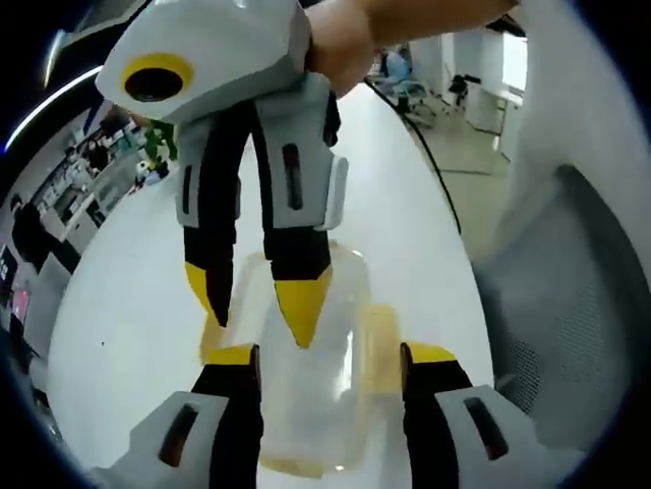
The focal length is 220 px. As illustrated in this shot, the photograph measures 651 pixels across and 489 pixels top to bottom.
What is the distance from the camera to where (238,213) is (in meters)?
0.124

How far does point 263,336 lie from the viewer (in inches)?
8.20

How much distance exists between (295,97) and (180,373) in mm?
290

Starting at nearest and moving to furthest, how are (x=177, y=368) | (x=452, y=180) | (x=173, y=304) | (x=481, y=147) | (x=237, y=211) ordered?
(x=237, y=211) → (x=177, y=368) → (x=173, y=304) → (x=452, y=180) → (x=481, y=147)

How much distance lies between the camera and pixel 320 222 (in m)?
0.084

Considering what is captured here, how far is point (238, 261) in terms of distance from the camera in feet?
0.923

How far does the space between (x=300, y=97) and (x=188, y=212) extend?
84 mm

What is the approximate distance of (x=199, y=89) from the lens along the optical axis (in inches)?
2.39

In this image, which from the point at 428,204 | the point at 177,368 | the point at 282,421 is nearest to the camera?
the point at 282,421

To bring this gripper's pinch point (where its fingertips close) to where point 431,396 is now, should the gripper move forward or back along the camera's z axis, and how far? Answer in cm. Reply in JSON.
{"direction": "back", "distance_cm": 7.1}

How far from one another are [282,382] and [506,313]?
0.257m

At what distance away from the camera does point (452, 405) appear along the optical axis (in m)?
0.045

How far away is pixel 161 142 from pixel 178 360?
20.98 inches

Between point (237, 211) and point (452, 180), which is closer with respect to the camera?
point (237, 211)

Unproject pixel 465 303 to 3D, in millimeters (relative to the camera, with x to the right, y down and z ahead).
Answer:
(149, 63, 200)

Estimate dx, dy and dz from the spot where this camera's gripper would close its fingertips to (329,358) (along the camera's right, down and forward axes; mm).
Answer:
(1, 57, 63)

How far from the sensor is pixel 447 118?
9.206ft

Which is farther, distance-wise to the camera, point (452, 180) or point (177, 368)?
point (452, 180)

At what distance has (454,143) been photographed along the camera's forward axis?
2148 mm

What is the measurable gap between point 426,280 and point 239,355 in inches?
8.16

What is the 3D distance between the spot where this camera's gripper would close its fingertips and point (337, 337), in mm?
86

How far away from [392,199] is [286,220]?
273 mm

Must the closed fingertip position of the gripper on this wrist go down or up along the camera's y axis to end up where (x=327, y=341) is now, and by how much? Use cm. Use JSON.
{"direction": "down", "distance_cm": 4.4}

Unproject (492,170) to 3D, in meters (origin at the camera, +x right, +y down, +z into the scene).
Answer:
(1.723, -0.797, 1.724)

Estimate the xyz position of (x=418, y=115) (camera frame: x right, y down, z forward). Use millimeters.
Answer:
(1315, -1948, 2632)

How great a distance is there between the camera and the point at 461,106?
277.6 centimetres

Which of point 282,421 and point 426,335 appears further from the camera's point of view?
point 426,335
